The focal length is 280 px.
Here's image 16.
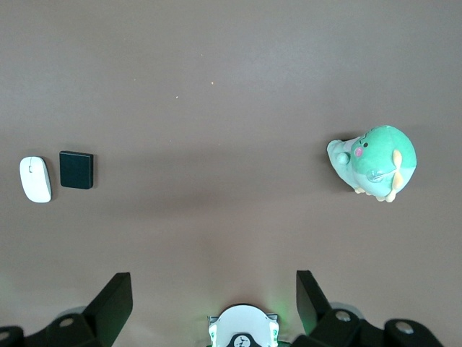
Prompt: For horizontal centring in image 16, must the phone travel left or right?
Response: right

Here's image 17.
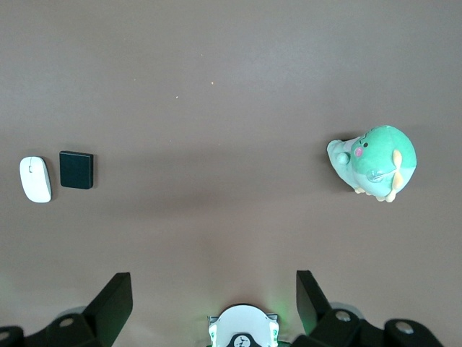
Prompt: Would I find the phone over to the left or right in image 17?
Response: left

